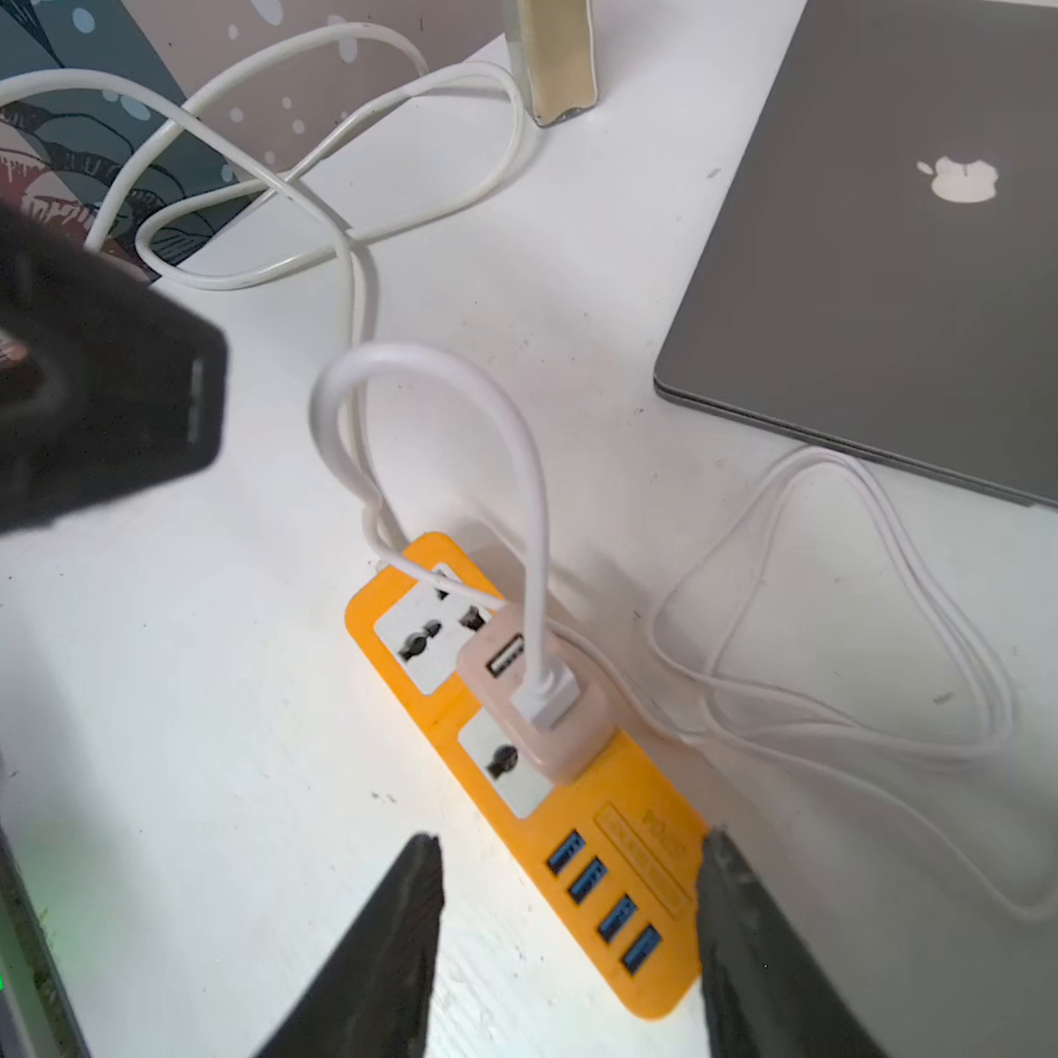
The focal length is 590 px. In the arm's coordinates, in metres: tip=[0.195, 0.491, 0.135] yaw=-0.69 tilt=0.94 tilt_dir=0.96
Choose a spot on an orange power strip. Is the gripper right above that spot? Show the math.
Orange power strip: at (605, 835)
Where the gripper would land: (594, 858)
Offset right in the picture ≈ 0.003 m
Offset up in the picture ≈ 0.005 m
Picture right, in the arm's axes = (cos(yaw), sin(yaw)) = (cos(-0.69), sin(-0.69)) = (0.771, -0.637)
Picture up, in the arm's axes = (-sin(yaw), cos(yaw)) = (0.637, 0.771)
Move = offset right × picture right + offset up × picture up = 0.003 × (0.771, -0.637) + 0.005 × (0.637, 0.771) = (0.005, 0.002) m
Target = tip + move = (0.195, 0.491) + (0.005, 0.002) = (0.200, 0.493) m
Distance to move = √(0.005² + 0.002²) = 0.005 m
Lined up (within 0.02 m)? 0.005 < 0.02, so yes
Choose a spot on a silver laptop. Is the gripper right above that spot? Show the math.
Silver laptop: at (946, 310)
Where the gripper would land: (594, 858)
Offset right in the picture ≈ 0.160 m
Offset up in the picture ≈ 0.203 m
Picture right, in the arm's axes = (cos(yaw), sin(yaw)) = (cos(-0.69), sin(-0.69)) = (0.771, -0.637)
Picture up, in the arm's axes = (-sin(yaw), cos(yaw)) = (0.637, 0.771)
Move = offset right × picture right + offset up × picture up = 0.160 × (0.771, -0.637) + 0.203 × (0.637, 0.771) = (0.253, 0.055) m
Target = tip + move = (0.195, 0.491) + (0.253, 0.055) = (0.448, 0.546) m
Distance to move = √(0.253² + 0.055²) = 0.259 m
Lined up (within 0.02 m)? 0.259 ≥ 0.02, so no
